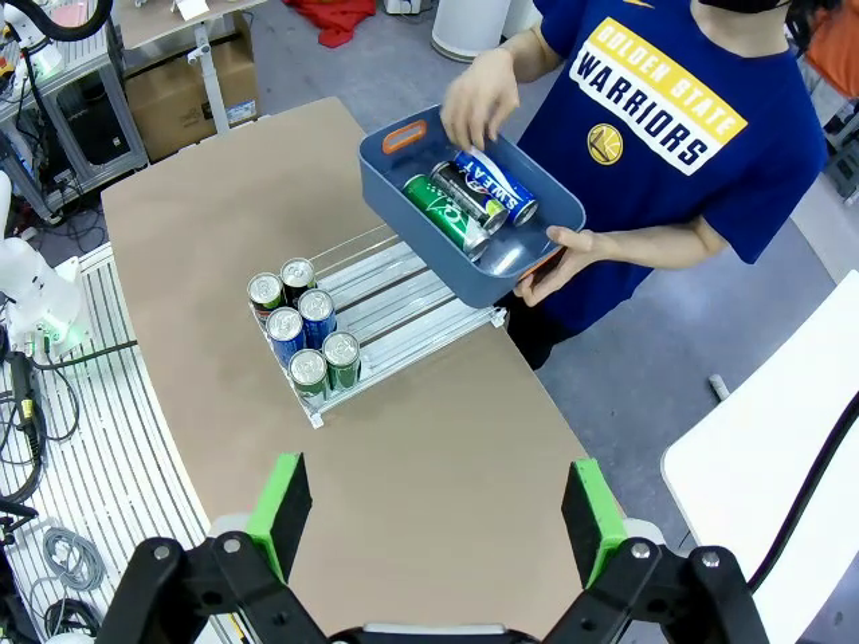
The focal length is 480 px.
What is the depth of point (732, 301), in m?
2.10
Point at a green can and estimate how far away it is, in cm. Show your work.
Location: (454, 222)
Edges: (410, 178), (484, 250)
Span in pixels = √((484 − 410)² + (250 − 178)²) = 103 px
Real span ≈ 14.2 cm
Distance = focal length × real span ÷ span in pixels = 480 × 14.2 ÷ 103 = 66.2 cm
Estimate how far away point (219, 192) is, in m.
0.90
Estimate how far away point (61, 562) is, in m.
0.67
